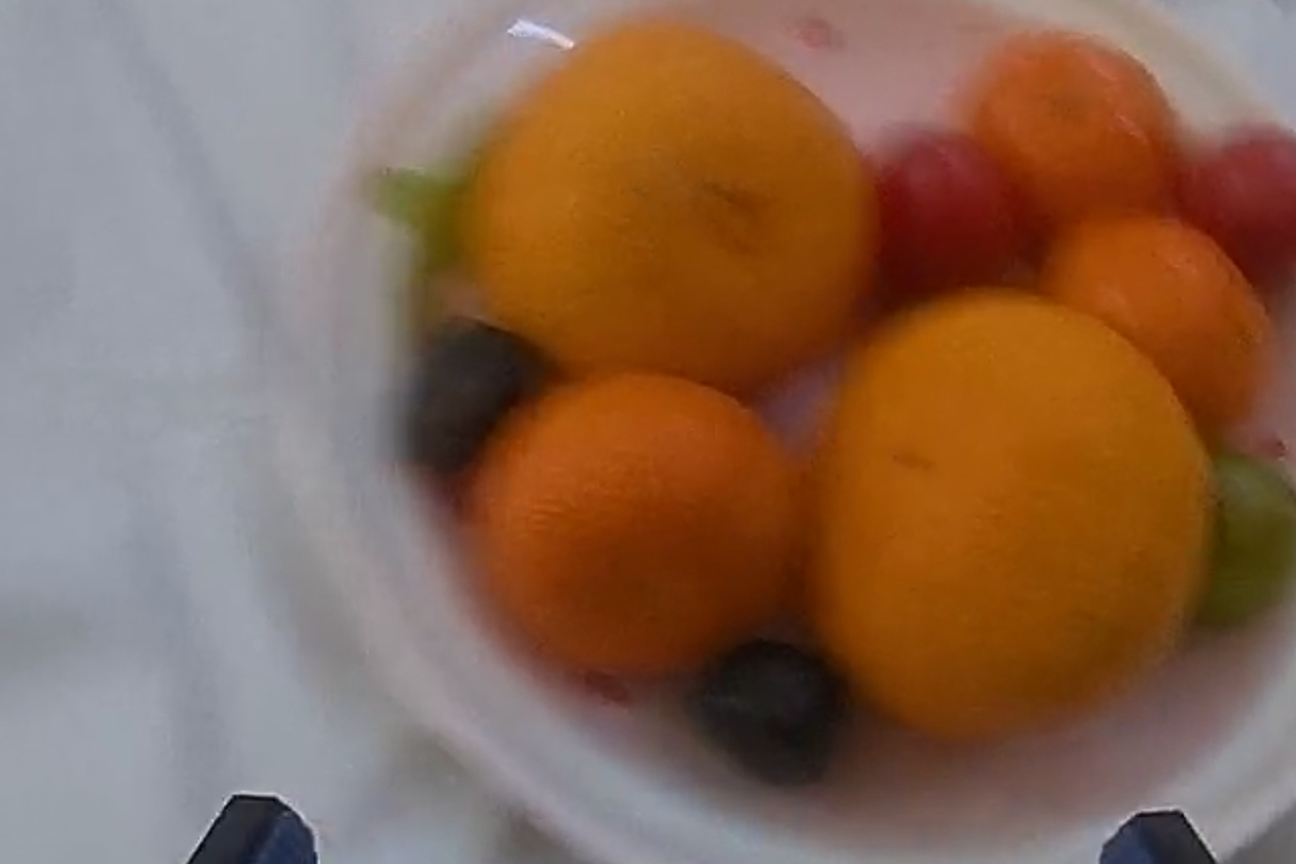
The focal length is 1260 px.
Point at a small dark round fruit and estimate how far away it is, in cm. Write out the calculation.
Pixel: (769, 702)
Edges: (724, 656), (831, 763)
Size in pixels = sqrt((831 - 724)^2 + (763 - 656)^2) = 151 px
Actual size: about 2.2 cm
Depth = focal length * actual size / size in pixels = 1260 * 2.2 / 151 = 18.4 cm
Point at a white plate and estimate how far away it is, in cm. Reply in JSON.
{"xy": [915, 848], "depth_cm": 17.8}
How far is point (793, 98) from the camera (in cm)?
18.5
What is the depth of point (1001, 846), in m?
0.179
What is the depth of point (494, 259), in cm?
18.6
